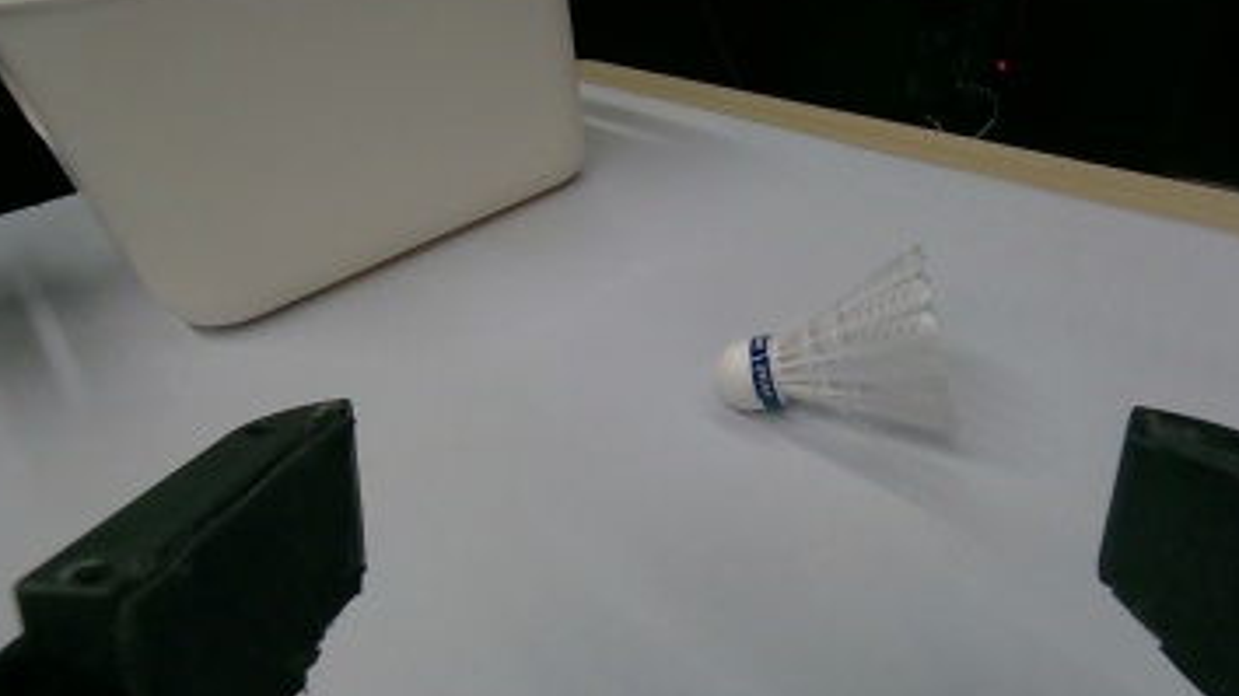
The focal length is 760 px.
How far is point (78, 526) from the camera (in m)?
0.26
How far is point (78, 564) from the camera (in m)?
0.05
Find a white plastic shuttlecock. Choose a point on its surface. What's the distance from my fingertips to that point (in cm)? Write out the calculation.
Where the fingertips would meet: pixel (713, 411), depth ~ 11.2 cm
White plastic shuttlecock: pixel (859, 365), depth ~ 23.9 cm
Forward = object depth - fingertip depth = 23.9 - 11.2 = 12.7 cm
Right of the fingertips ~ 5.6 cm
Down from the fingertips ~ -0.7 cm
Straight-line distance = sqrt(forward**2 + right**2 + down**2) = sqrt(12.7**2 + 5.6**2 + (-0.7)**2) = 13.9 cm
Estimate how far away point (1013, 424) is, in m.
0.25
